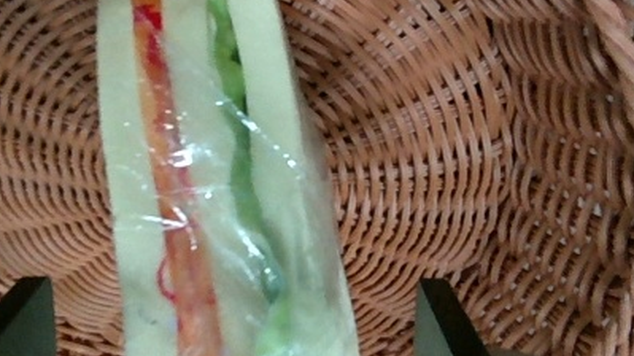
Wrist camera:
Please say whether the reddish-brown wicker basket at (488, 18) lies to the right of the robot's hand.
Yes.
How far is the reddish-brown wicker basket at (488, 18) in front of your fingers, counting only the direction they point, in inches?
Approximately 1.4 in.
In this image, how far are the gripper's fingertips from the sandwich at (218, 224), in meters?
Approximately 0.030 m.
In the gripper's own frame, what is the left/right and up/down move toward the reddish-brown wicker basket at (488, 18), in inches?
2.9 in right, 2.7 in up.
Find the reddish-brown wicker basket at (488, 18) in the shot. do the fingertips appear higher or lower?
Lower.
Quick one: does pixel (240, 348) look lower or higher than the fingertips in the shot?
Lower.
